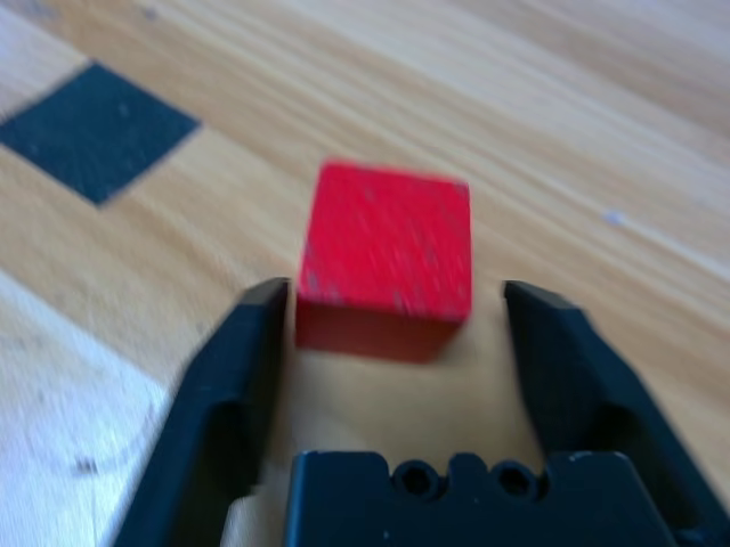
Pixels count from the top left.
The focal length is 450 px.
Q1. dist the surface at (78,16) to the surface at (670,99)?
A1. 255 mm

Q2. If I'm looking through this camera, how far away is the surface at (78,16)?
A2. 184 mm

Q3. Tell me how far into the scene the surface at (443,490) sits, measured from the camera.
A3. 62 mm

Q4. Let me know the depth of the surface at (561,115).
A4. 182 mm

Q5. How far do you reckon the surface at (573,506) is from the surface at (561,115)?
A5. 166 mm

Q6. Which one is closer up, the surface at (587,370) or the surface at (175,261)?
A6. The surface at (587,370)

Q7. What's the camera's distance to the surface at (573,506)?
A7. 57 mm

